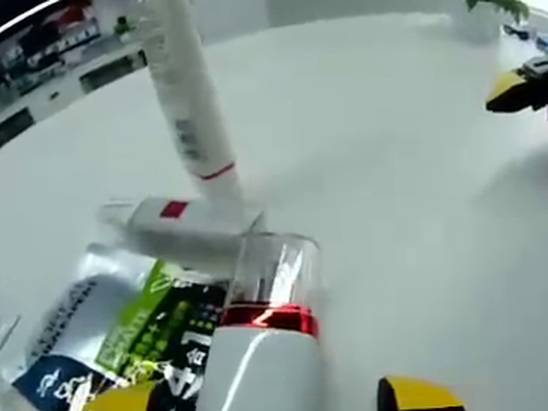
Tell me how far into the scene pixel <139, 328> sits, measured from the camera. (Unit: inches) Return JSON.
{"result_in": 5.9}
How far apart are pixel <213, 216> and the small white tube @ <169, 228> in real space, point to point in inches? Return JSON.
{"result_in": 1.1}
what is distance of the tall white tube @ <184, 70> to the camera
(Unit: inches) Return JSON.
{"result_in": 6.3}
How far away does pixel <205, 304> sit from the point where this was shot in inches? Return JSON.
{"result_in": 6.3}
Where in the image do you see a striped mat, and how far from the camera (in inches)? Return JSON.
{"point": null, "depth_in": null}
